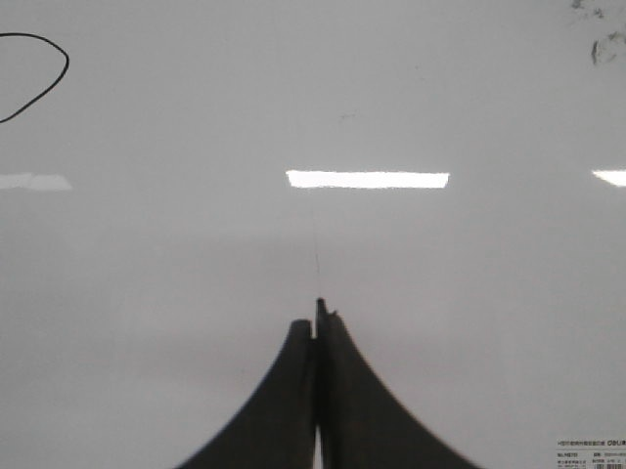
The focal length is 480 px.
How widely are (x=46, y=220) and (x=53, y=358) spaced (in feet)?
0.302

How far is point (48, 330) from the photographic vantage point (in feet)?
1.064

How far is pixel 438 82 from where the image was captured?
1.030 ft

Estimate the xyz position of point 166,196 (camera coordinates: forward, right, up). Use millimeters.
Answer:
(320, -95, 17)

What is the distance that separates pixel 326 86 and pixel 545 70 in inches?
5.54

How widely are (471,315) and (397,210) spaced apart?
8.3 centimetres

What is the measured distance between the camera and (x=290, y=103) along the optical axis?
0.317m

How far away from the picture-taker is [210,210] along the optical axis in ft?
1.048

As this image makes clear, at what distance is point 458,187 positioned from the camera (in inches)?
12.35

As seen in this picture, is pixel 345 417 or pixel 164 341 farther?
pixel 164 341

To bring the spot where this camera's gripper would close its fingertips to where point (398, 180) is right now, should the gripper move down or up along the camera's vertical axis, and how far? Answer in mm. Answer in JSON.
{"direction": "up", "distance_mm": 60}

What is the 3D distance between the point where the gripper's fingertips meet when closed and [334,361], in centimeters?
2.7

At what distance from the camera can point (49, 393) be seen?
1.066 ft

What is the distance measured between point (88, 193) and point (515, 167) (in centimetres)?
28.1

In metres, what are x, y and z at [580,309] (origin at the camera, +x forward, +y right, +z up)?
(0.310, 0.173, -0.055)

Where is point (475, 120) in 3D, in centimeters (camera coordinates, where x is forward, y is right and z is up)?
(31.3, 10.7, 6.6)

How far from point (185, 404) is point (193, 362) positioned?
2.8cm

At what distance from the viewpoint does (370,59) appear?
1.034ft

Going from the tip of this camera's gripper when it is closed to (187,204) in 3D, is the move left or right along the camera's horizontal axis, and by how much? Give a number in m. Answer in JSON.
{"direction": "left", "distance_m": 0.084}

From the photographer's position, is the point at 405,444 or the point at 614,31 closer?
the point at 405,444

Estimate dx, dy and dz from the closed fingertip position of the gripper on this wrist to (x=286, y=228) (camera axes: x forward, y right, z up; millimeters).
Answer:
(201, -19, 29)

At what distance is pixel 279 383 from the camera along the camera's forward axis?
0.083m

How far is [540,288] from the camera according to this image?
12.25 inches

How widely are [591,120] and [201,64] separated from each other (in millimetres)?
254
